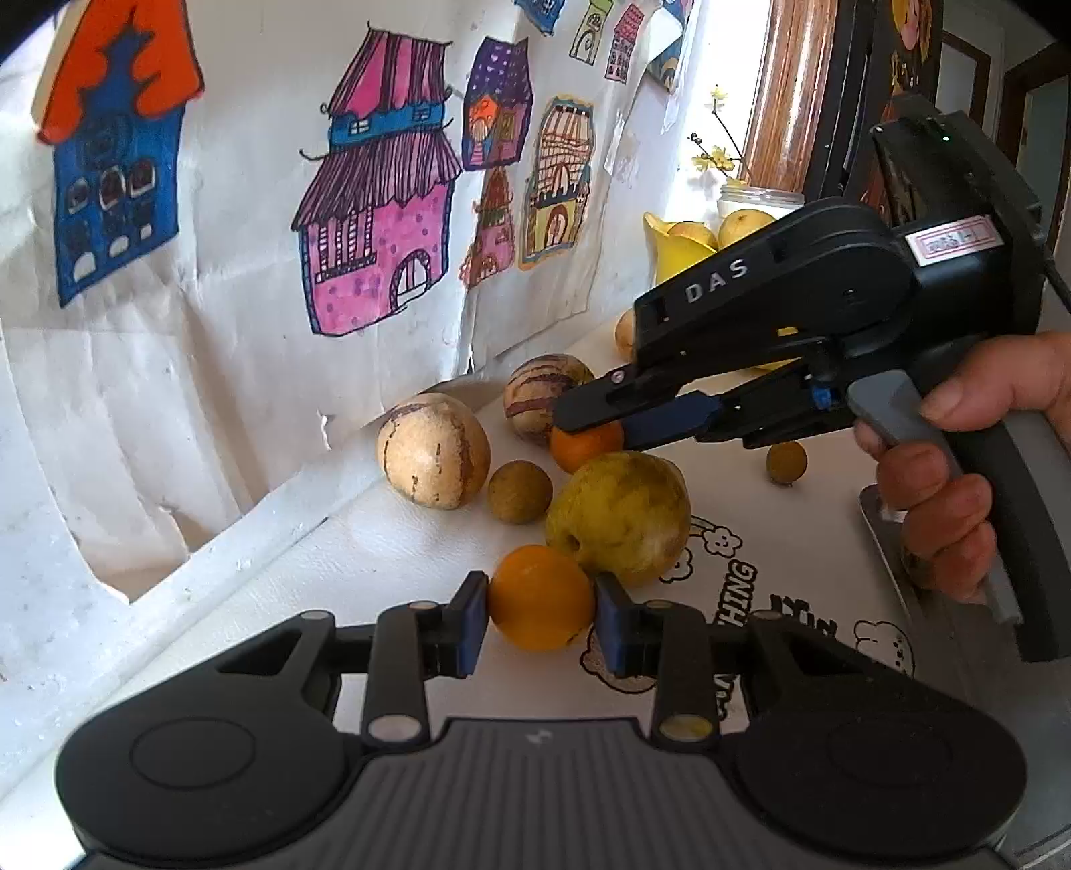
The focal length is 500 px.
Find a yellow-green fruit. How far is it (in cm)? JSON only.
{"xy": [622, 514], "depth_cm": 16.4}
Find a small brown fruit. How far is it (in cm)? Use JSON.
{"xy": [786, 460], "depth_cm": 26.7}
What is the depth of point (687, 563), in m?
0.211
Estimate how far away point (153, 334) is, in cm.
9.3
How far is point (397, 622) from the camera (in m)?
0.097
